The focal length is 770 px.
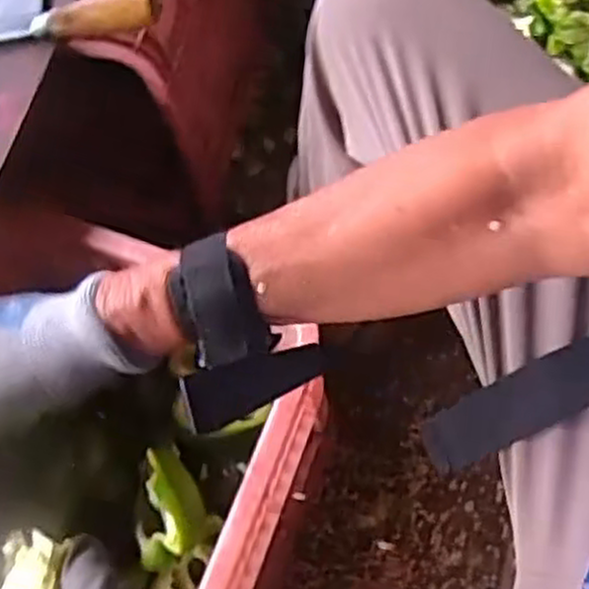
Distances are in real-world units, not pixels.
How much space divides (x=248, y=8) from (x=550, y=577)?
0.72m

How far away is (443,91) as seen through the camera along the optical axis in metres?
0.48

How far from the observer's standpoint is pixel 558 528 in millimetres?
397

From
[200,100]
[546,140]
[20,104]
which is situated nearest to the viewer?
[546,140]

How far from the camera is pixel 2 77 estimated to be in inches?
24.23

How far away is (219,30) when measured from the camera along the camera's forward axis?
829 millimetres

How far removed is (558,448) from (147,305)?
0.22m

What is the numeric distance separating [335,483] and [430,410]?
13.2cm

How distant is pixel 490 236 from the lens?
342 millimetres

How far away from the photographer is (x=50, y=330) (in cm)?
36.0

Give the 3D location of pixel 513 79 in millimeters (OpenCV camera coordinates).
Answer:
(139, -137, 473)

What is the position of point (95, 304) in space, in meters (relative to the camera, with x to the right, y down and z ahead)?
(-0.092, 0.003, 0.361)

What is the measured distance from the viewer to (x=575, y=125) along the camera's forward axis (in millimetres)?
301

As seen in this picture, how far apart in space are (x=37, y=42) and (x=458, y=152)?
1.411ft

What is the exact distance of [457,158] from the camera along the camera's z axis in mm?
333

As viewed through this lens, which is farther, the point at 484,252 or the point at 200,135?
the point at 200,135

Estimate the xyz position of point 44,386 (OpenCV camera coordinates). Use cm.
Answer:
(-11.1, 4.0, 35.1)

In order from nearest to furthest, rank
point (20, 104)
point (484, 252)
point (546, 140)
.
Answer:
point (546, 140)
point (484, 252)
point (20, 104)

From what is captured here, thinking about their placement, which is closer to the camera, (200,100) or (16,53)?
(16,53)

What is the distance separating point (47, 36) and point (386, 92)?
1.014 feet

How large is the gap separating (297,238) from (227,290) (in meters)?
0.04

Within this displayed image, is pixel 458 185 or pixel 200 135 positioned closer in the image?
pixel 458 185

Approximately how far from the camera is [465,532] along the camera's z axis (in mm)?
791
